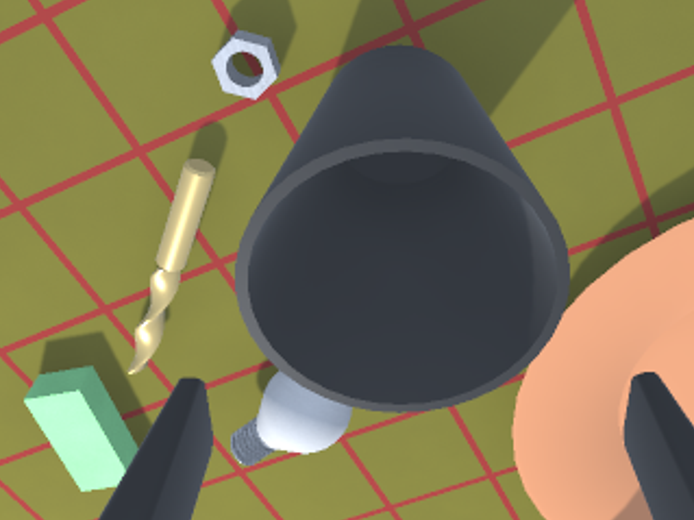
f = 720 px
Right now, the bulb is 17 cm from the gripper tips.
Right now, the nut is 15 cm from the gripper tips.
Right now, the drill bit is 17 cm from the gripper tips.
Right now, the block at x=83, y=427 is 24 cm from the gripper tips.
Right now, the cup is 11 cm from the gripper tips.
